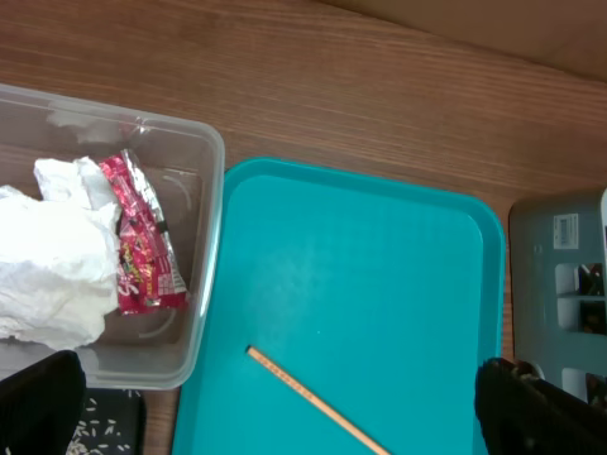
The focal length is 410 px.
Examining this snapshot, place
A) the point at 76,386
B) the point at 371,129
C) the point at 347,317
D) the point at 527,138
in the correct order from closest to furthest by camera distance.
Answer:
1. the point at 76,386
2. the point at 347,317
3. the point at 371,129
4. the point at 527,138

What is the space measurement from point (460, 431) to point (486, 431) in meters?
0.37

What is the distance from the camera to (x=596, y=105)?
522 millimetres

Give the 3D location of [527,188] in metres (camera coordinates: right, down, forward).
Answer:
(0.255, -0.044, 0.479)

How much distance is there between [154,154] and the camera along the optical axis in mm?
349

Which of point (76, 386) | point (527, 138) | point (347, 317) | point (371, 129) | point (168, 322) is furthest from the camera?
point (527, 138)

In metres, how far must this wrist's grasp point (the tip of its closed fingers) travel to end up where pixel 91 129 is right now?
0.28

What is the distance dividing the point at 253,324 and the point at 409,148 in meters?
0.25

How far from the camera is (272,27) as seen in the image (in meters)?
0.43

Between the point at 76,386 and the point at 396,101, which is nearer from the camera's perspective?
the point at 76,386

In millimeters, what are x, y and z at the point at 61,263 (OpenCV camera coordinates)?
(-196, 29, 321)

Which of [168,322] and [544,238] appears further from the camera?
[544,238]

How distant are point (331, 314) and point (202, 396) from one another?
0.455 ft

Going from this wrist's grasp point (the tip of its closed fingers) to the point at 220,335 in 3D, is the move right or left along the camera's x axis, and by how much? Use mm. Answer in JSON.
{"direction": "left", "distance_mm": 69}

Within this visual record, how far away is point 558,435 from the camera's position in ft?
0.23

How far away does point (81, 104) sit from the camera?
10.68 inches

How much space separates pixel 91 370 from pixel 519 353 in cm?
40.7

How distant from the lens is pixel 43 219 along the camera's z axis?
1.046 ft

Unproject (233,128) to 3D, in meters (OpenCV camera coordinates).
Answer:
(-0.069, -0.097, 0.400)

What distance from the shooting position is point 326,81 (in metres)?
0.43

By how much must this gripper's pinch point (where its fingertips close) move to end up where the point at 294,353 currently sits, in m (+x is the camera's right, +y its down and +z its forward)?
(-0.003, 0.083, 0.287)

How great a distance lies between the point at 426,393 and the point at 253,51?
1.263ft

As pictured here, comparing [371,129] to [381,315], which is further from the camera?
[371,129]

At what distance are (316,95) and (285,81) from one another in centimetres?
3.6

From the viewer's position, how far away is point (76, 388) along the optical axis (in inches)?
3.52

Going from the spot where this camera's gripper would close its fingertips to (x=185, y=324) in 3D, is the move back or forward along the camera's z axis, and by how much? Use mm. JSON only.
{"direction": "forward", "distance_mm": 249}

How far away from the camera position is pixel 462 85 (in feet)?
1.56
